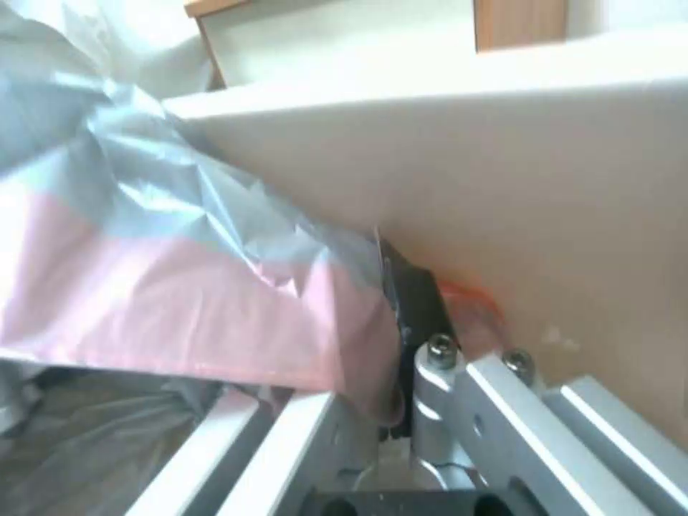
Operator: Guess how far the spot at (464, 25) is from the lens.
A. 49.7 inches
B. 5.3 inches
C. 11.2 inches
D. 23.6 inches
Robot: C
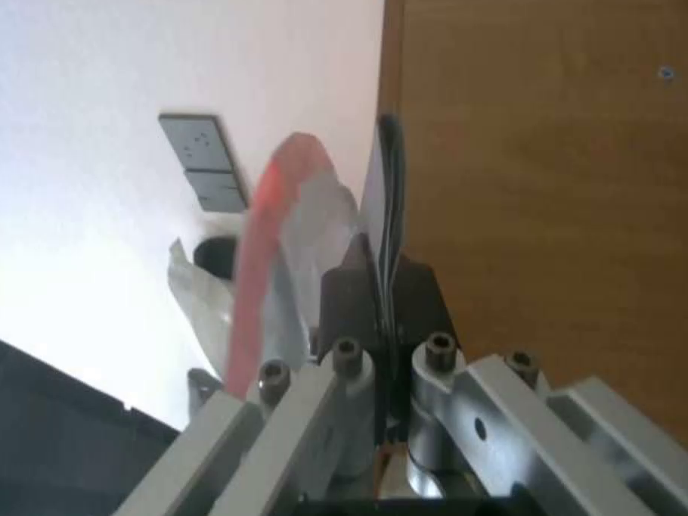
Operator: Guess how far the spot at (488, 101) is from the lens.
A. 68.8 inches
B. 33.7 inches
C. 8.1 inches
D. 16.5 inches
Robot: C
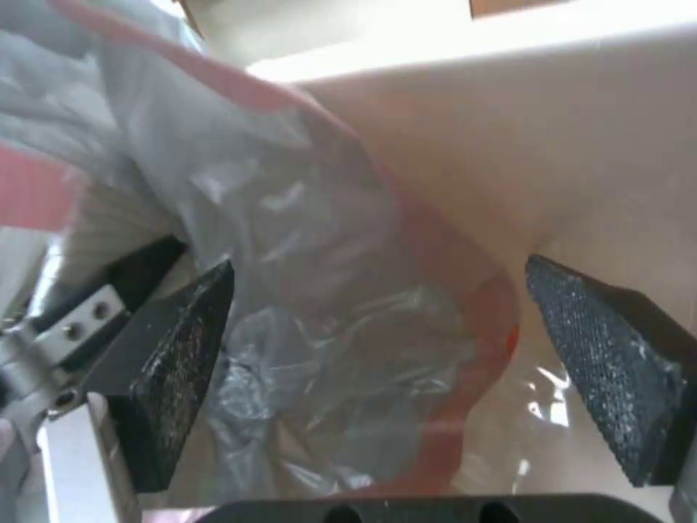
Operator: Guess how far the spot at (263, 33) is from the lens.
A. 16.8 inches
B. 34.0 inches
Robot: A
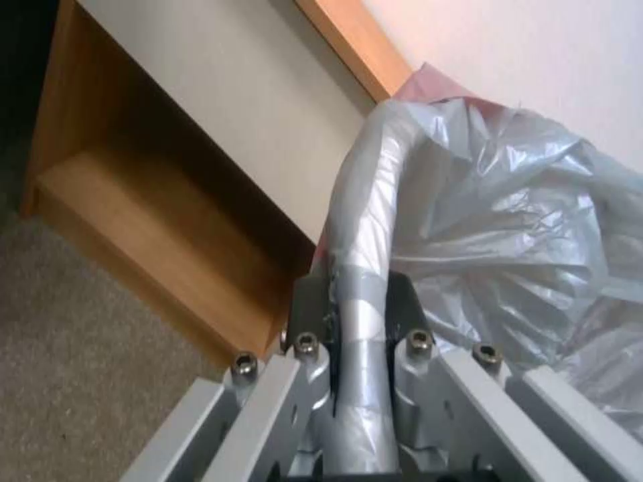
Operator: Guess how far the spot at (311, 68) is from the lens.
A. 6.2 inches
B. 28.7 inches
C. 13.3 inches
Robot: C
